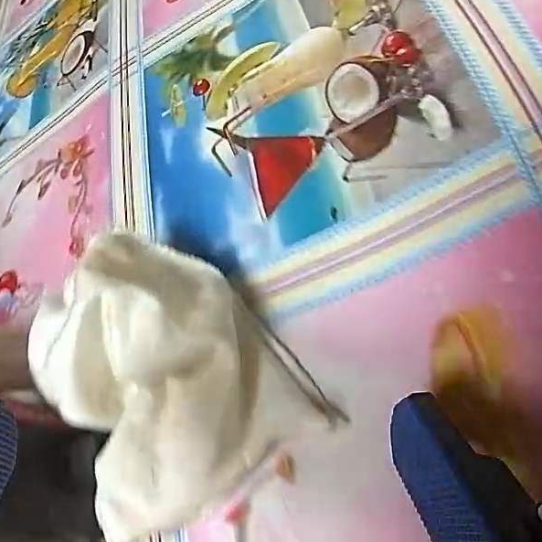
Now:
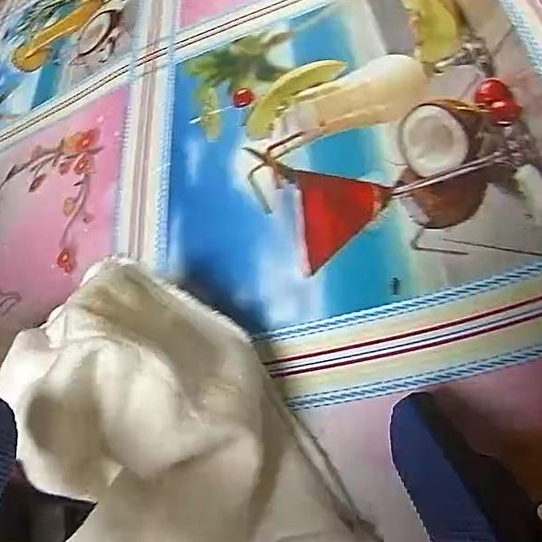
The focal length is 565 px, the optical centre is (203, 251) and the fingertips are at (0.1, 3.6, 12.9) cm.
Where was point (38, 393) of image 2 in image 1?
[59, 346]
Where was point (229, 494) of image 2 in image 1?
[222, 399]
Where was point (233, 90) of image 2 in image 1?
[192, 82]
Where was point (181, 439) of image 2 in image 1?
[176, 355]
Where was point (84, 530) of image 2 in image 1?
[110, 449]
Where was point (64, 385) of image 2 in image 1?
[77, 332]
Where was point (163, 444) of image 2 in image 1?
[162, 362]
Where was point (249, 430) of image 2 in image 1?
[230, 344]
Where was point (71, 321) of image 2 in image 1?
[79, 280]
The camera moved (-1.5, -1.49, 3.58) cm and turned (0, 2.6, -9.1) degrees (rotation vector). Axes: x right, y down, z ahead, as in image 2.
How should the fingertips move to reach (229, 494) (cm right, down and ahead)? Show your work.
Match in image 1: (222, 399)
Lens distortion: too large to triangulate
Estimated depth ≈ 11.9 cm
Right of the camera ≈ 0.6 cm
Down from the camera ≈ 5.5 cm
From the fingertips = (right, down, depth) − fingertips = (0.6, 5.5, 11.9) − (0.1, 3.6, 12.9) = (0.5, 1.9, -1.0) cm
Would the fingertips close on that exact spot? maybe
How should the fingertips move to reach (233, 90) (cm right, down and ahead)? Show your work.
Match in image 1: (192, 82)
Lens distortion: small
With the camera's turn undone = (192, 82) rotated by (0, -2.6, 9.1) degrees = (193, 80)
Parallax in x = 193 − 233 = -40 px
Pixels from centre = 193 − 203 = -10 px
Depth = (focal length × move right − pixels from centre × move ahead) / parallax = (565 × (-1.5) − (-10) × 3.58) / (-40) = (-847.5 − (-35.8)) / (-40) = -811.7 / (-40) = 20.3 cm
Right of the camera ≈ 1.1 cm
Down from the camera ≈ -6.0 cm
From the fingertips = (right, down, depth) − fingertips = (1.1, -6.0, 20.3) − (0.1, 3.6, 12.9) = (1.0, -9.6, 7.4) cm
Would the fingertips close on that exact spot? no
